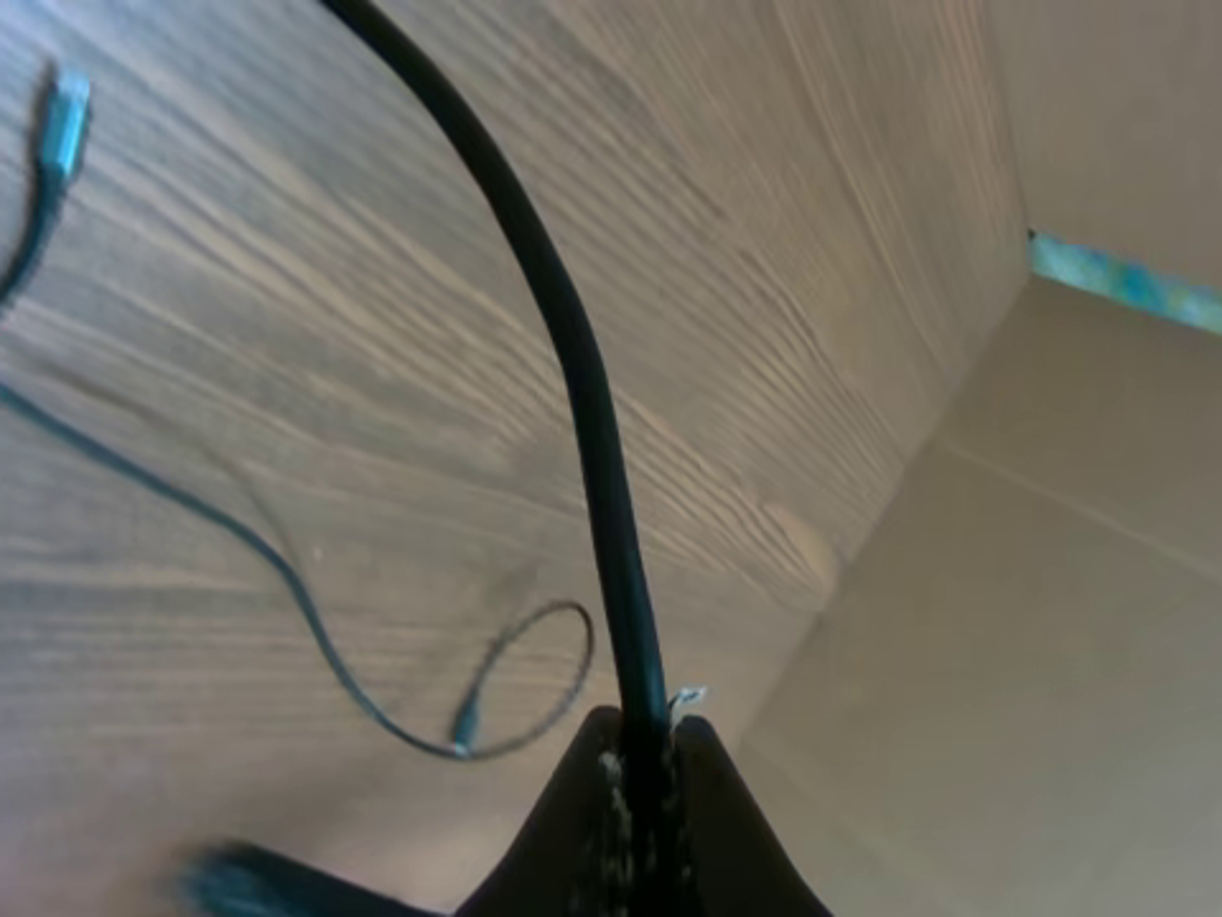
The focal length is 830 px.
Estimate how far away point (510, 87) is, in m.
0.343
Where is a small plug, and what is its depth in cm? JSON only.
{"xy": [62, 138], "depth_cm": 24.3}
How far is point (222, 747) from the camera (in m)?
0.389
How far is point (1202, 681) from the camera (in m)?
0.710
